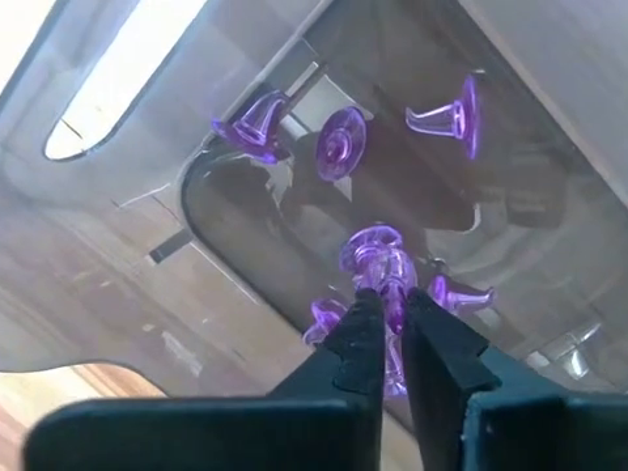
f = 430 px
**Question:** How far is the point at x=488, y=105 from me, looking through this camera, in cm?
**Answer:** 13.1

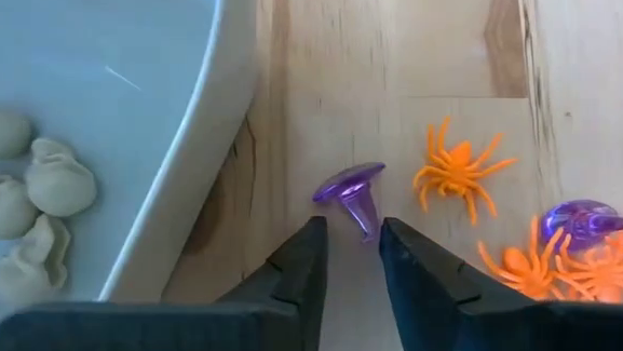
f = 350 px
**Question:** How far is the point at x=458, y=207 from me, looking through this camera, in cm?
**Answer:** 10.4

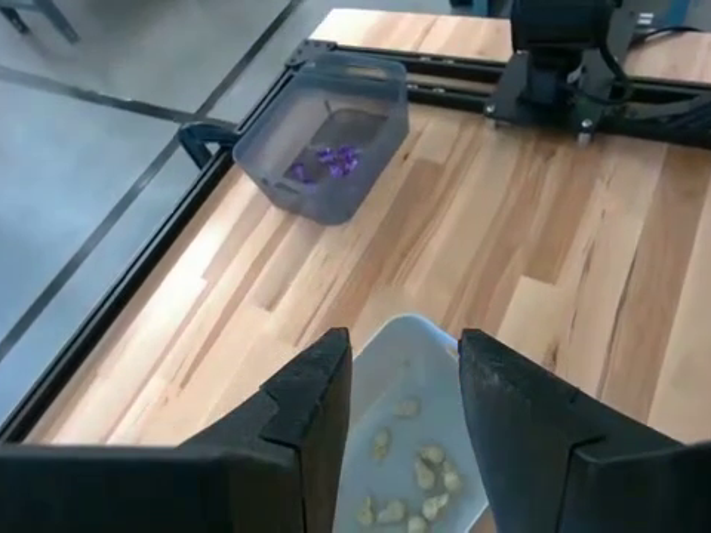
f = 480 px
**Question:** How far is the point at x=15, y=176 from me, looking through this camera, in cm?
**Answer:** 237.4

